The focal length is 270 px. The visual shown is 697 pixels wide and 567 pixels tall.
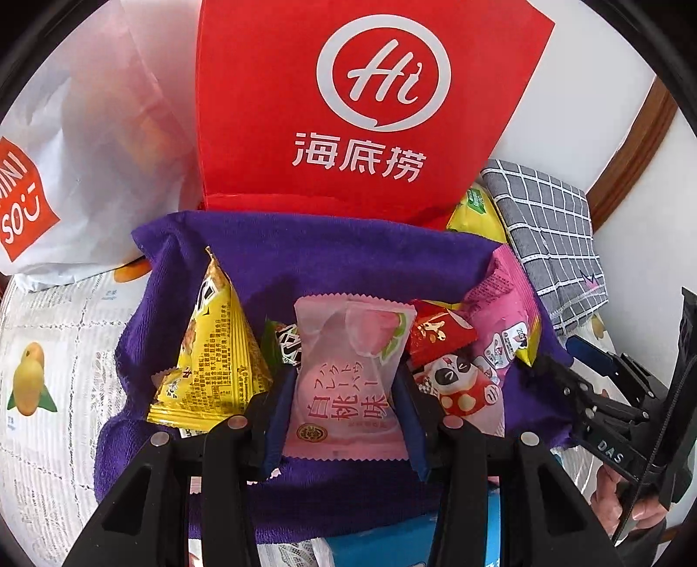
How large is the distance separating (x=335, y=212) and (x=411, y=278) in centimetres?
8.5

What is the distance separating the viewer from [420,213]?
8.59 inches

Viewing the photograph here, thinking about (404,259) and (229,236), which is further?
(404,259)

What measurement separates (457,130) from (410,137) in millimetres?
38

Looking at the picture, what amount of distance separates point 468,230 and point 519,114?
0.20 m

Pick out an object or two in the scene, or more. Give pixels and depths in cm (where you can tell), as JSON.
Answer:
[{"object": "pale pink peach snack packet", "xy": [348, 371], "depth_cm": 10.5}, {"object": "red paper bag", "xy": [370, 109], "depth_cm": 13.4}, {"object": "white plastic bag", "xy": [87, 165]}, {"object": "big pink bag", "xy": [509, 314], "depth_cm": 15.9}, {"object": "purple cloth-lined basket", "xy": [304, 253], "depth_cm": 20.5}, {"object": "yellow triangular packet", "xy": [214, 349], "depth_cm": 10.9}]

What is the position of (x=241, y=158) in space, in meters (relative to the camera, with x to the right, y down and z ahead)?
(-0.068, -0.097, 0.152)

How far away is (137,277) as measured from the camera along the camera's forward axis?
6.65 inches

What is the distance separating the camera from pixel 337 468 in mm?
132

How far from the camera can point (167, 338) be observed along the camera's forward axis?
0.442ft

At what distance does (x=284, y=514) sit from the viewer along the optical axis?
105 millimetres

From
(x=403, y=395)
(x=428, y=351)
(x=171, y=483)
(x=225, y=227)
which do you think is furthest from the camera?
(x=225, y=227)

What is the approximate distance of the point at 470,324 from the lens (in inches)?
6.61

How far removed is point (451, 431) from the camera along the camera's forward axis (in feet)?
0.23

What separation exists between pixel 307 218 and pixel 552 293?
265mm

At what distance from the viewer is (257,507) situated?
105mm

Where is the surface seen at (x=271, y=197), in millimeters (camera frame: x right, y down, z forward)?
(-53, -79, 185)

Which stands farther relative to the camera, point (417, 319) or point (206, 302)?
point (417, 319)
